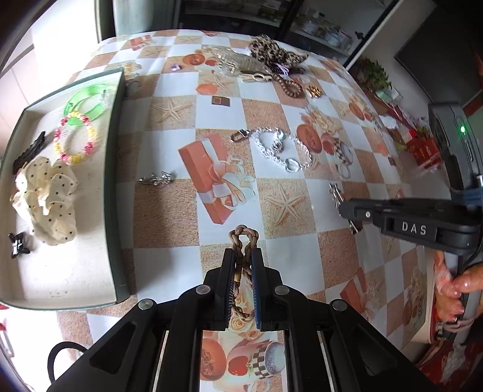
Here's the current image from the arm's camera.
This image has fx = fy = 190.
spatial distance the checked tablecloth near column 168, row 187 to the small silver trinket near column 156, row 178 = 1.5 centimeters
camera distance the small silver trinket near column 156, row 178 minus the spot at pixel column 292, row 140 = -6.2 centimeters
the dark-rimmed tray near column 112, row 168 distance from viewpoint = 14.4 centimeters
